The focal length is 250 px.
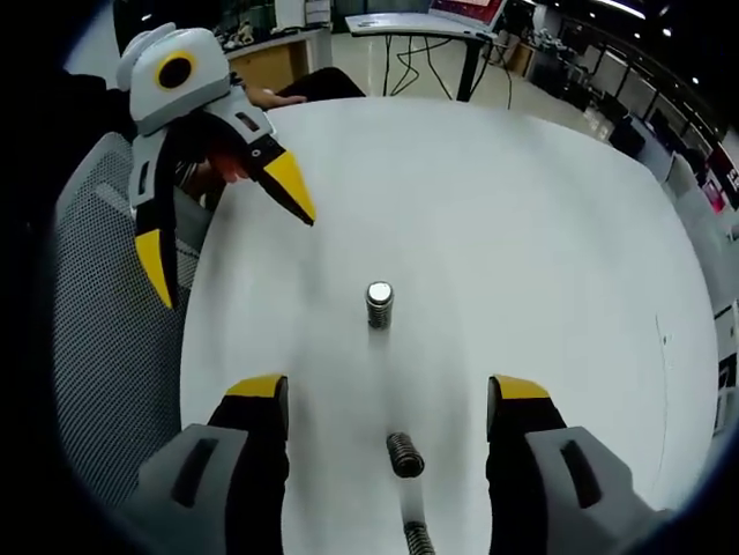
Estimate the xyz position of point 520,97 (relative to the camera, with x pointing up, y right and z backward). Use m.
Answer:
(2.325, 1.872, -2.194)

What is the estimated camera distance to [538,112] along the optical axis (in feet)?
6.657

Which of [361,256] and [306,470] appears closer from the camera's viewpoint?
[306,470]

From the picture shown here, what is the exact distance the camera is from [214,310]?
0.588 feet

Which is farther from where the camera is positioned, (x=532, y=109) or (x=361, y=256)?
(x=532, y=109)

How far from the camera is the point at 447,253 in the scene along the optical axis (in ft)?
0.672

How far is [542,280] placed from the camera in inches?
7.62

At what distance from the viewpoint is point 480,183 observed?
25.0cm

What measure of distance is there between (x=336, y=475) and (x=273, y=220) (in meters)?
0.228

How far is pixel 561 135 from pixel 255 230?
585 mm

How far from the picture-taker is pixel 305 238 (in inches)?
8.36

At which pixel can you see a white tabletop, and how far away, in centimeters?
(521, 208), 23.5 centimeters

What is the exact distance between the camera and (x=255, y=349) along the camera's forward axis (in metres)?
0.165

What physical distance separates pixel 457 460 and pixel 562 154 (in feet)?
1.577

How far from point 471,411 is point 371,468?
81 millimetres

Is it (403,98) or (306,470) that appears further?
(403,98)

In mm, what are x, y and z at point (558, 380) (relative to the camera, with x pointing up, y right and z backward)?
(-90, 151, -150)

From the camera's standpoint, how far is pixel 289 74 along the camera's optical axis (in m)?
1.392
